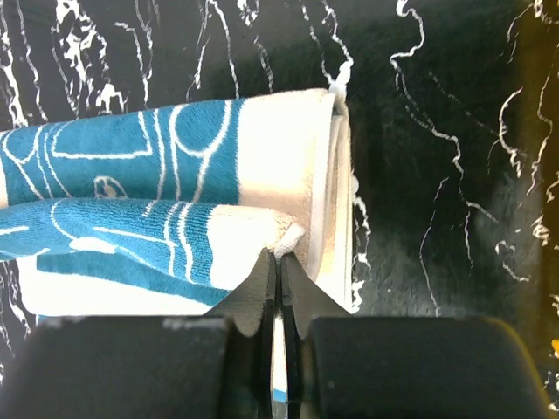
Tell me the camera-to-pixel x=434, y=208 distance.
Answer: It's 18.1cm away.
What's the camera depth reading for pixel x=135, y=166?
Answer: 22.0cm, roughly.
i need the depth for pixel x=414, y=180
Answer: That's 18.3cm.
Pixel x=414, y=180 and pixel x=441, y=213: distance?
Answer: Around 2.2cm, point to point.
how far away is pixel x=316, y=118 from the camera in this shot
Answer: 16.0cm or so.
